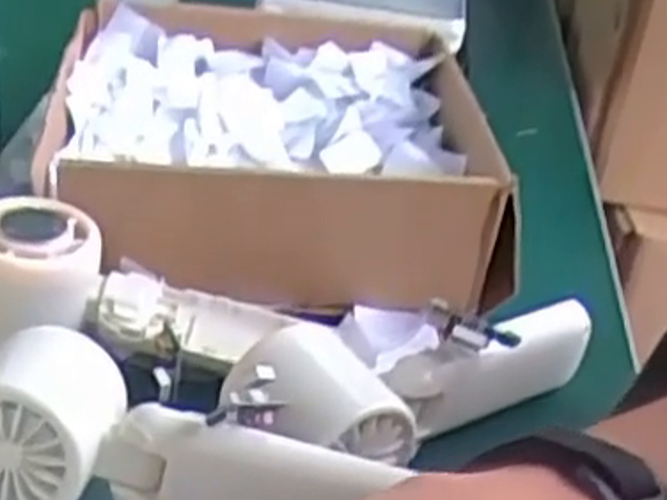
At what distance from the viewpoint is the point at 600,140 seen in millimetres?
814

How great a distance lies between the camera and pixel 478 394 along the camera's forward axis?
0.468 meters

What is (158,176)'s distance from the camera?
491 mm

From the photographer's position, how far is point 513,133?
760 millimetres

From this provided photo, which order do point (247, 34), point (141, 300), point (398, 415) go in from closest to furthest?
point (398, 415) < point (141, 300) < point (247, 34)

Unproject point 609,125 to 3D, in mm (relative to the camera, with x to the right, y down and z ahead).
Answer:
(187, -84, 812)

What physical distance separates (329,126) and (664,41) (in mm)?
286

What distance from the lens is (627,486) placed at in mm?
309

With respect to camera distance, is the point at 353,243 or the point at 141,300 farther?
the point at 353,243

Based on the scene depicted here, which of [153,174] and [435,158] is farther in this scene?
[435,158]

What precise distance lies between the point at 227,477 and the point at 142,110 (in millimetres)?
284

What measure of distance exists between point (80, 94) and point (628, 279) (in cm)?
43.7

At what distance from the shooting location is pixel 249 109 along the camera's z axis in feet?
2.077

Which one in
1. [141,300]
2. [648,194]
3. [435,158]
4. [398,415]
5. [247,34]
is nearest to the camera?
[398,415]

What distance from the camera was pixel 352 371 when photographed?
16.84 inches

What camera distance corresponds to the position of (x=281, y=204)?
0.511 metres

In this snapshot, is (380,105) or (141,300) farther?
(380,105)

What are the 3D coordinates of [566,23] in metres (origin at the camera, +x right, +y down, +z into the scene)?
(0.201, -0.195, 1.036)

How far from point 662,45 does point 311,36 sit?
0.857ft

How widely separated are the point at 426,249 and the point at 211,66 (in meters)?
0.198

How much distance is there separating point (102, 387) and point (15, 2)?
2.912 ft

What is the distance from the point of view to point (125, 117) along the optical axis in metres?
0.605

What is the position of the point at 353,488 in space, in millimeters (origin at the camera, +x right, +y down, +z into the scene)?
(7, 82, 396)
